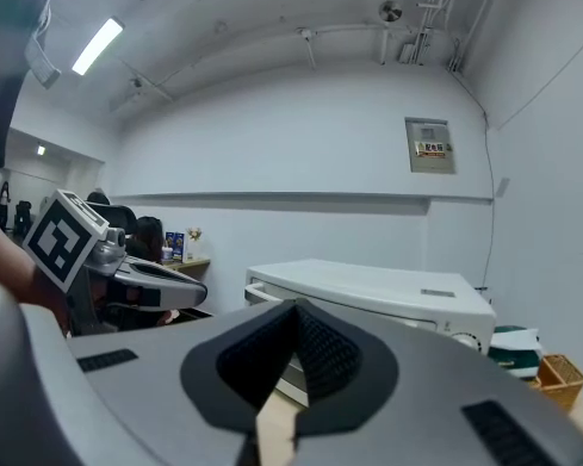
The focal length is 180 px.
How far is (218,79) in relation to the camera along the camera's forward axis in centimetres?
177.7

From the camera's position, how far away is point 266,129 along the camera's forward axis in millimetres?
1646

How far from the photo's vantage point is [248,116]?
1704mm

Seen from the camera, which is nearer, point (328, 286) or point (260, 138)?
point (328, 286)

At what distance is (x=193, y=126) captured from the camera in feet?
6.29

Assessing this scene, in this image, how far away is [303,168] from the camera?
60.90 inches

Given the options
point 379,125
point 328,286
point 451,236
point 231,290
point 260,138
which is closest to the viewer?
point 328,286

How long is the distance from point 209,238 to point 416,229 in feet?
6.80

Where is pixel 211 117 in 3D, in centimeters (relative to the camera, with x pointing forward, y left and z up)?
(184.2, 100.3, 140.5)

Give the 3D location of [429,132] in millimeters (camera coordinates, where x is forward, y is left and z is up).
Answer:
(1221, -1257, 874)

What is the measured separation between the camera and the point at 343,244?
1546 mm

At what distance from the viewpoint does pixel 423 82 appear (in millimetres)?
1190

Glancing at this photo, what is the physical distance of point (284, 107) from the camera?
1592mm

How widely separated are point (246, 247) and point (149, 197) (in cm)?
177.2

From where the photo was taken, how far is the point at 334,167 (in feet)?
4.83

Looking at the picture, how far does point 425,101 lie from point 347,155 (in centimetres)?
100.5

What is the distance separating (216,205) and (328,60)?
2107 millimetres

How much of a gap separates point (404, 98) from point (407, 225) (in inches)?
48.77

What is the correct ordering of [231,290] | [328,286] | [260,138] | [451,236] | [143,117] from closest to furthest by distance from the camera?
[328,286], [451,236], [260,138], [231,290], [143,117]

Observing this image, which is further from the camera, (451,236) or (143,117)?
(143,117)

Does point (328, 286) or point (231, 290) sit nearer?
point (328, 286)

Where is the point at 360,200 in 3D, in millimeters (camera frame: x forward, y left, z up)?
(1500, -610, 276)

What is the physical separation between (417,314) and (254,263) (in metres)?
1.68
